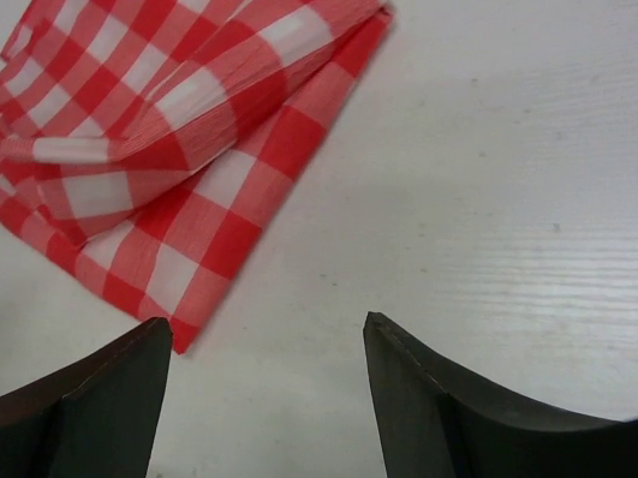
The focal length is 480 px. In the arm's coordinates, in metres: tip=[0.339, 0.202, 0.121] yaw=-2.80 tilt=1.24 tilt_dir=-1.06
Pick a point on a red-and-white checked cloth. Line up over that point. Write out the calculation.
Red-and-white checked cloth: pixel (167, 102)
Where the gripper would land: (360, 360)
Offset right in the picture ≈ -0.065 m
Offset up in the picture ≈ 0.119 m
Picture right, in the arm's axes = (cos(yaw), sin(yaw)) = (cos(-2.80), sin(-2.80)) = (-0.942, -0.335)
Picture up, in the arm's axes = (-sin(yaw), cos(yaw)) = (0.335, -0.942)
Move = offset right · picture right + offset up · picture up = -0.065 · (-0.942, -0.335) + 0.119 · (0.335, -0.942) = (0.101, -0.090) m
Goal = tip + move = (0.339, 0.202) + (0.101, -0.090) = (0.440, 0.112) m
Distance to move = √(0.101² + (-0.090)²) = 0.135 m
Lined up already (within 0.02 m)? 0.135 ≥ 0.02, so no
